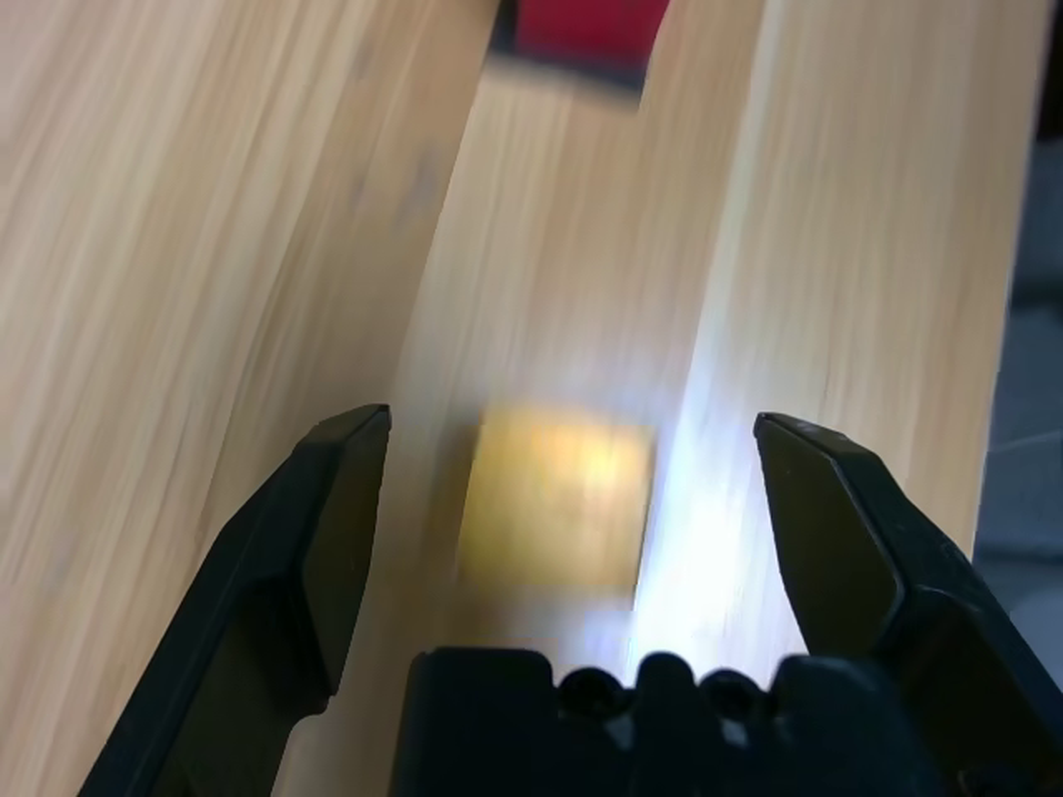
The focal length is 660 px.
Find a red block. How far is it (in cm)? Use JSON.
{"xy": [600, 32], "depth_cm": 18.7}
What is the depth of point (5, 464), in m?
0.164
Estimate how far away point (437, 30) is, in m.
0.191
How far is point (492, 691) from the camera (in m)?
0.060
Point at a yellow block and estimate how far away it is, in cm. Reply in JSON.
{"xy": [558, 482], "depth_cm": 13.6}
